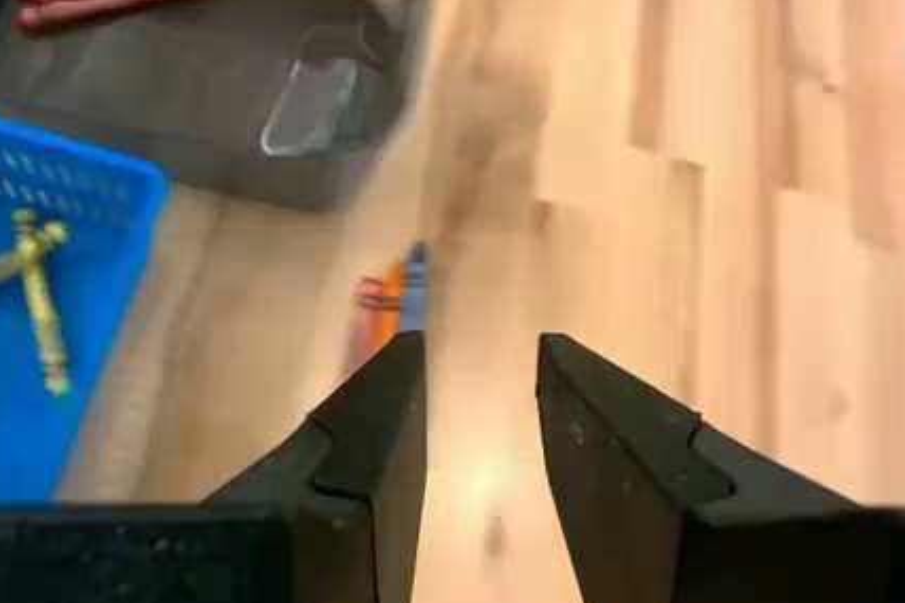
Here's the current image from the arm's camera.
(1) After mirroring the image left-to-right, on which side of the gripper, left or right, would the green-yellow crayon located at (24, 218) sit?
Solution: right
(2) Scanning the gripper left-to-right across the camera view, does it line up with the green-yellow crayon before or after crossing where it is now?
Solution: before
